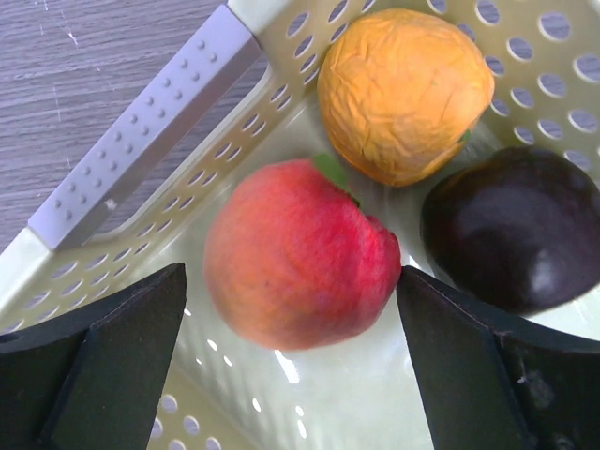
**the depth at point (241, 198) (centimetres)? Format: JSON**
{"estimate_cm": 12.8}

**Estimate the distance between the camera and the peach. In centimetres, please. Format: JSON**
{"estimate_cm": 11.4}

**What's nearer the camera in this picture, point (62, 339) or point (132, 324)? Format: JSON**
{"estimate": "point (62, 339)"}

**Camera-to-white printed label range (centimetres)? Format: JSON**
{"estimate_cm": null}

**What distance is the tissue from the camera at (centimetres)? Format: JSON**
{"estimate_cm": null}

